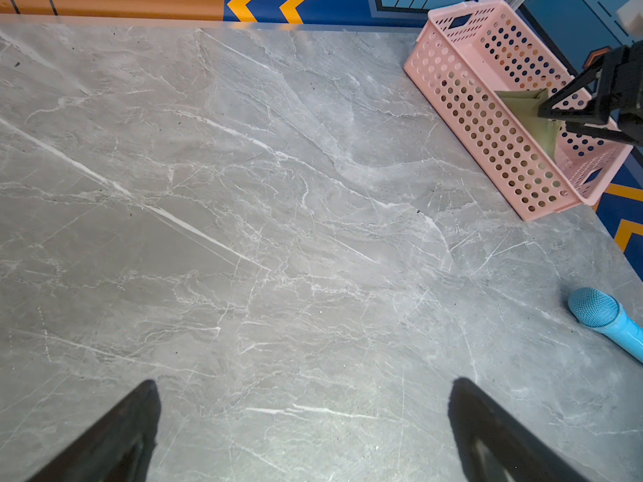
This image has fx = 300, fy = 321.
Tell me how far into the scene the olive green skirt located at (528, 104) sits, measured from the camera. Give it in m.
0.447 metres

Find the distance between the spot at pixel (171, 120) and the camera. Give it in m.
0.314 metres

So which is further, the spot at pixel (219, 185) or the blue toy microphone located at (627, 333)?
the blue toy microphone located at (627, 333)

